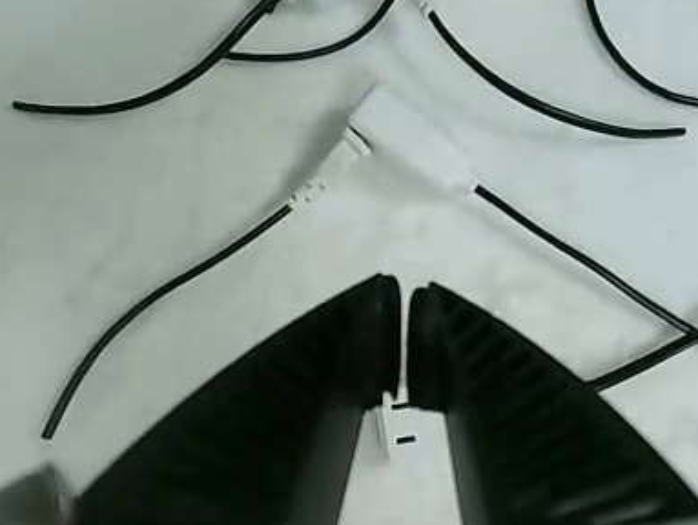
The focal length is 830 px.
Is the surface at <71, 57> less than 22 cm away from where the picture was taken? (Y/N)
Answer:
N
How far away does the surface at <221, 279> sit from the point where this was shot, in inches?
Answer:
around 14.0 in
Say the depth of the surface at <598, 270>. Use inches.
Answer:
around 13.3 in
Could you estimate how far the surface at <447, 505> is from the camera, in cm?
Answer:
around 33.2 cm
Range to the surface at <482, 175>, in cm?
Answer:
around 35.4 cm
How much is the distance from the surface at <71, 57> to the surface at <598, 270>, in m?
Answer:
around 0.253 m
